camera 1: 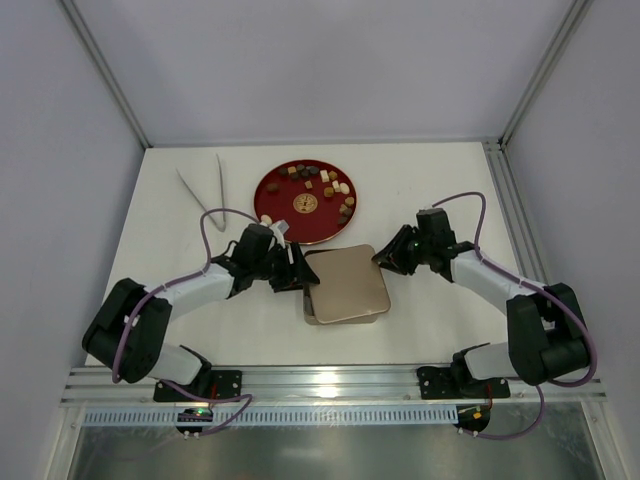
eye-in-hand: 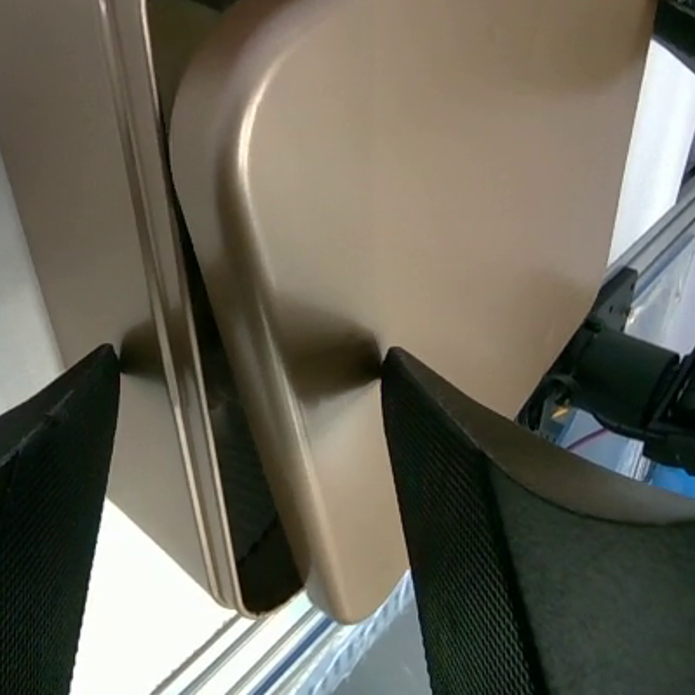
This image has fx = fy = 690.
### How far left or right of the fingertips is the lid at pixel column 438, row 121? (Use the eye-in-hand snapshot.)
Roughly 3.9 centimetres right.

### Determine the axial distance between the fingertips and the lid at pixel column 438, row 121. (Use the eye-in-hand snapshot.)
3.1 centimetres in the pointing direction.

